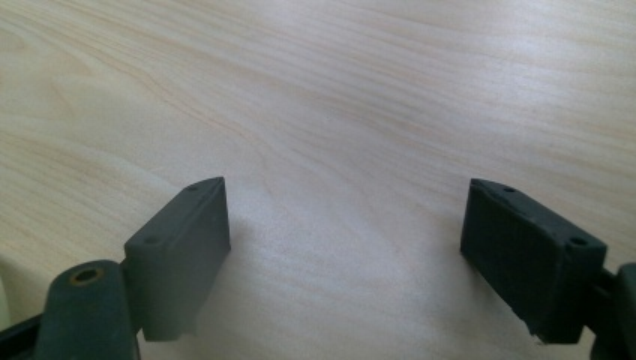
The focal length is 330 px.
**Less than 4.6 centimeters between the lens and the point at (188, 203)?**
no

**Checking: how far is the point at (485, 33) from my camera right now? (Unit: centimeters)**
I'd estimate 15.4 centimeters.

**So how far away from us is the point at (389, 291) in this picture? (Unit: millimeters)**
It's roughly 97 millimeters from the lens.

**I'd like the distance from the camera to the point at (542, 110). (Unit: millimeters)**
Maybe 131 millimeters.

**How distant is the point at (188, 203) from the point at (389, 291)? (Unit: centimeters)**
Looks like 6.2 centimeters.

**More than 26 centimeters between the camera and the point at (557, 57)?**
no

